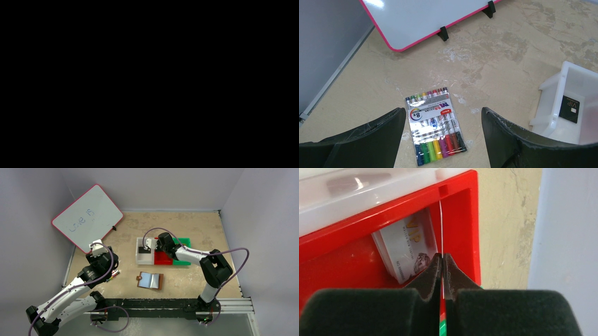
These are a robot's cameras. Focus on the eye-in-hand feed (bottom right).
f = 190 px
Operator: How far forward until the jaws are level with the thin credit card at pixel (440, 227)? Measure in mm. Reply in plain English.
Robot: Looking down the gripper's axis, the fingertips are behind the thin credit card at pixel (440, 227) by 41 millimetres.
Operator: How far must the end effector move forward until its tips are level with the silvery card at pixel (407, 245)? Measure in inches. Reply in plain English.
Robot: Looking down the gripper's axis, the fingertips are behind the silvery card at pixel (407, 245) by 1 inch.
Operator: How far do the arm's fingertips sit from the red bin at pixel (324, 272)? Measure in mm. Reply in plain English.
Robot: The gap between the jaw tips and the red bin at pixel (324, 272) is about 102 millimetres.
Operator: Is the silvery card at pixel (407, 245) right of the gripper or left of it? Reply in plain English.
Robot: From the hand's current position, the silvery card at pixel (407, 245) is to the left.
